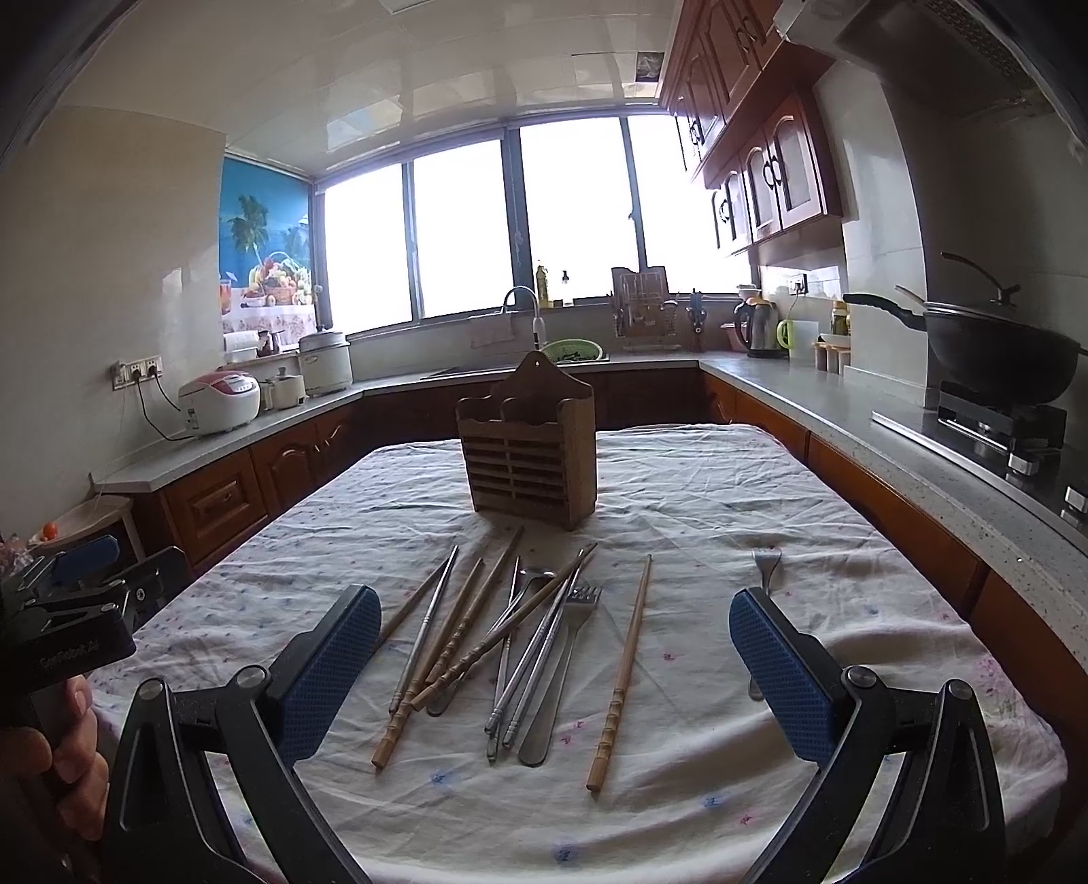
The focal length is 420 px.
(1) Along the image's horizontal, which way should someone push the kettle located at (753, 317) to move it toward the fork located at (583, 600), right or left?
Solution: left
(2) Suppose the lens is sharp at the distance of the kettle located at (753, 317). Is the bamboo chopstick located at (598, 772) blurry from being in front of the focus or behind the focus?
Solution: in front of the focus
(3) Working leftmost-first in the camera view, which should be grasped before the other, the fork located at (583, 600) or the kettle located at (753, 317)?
Solution: the fork
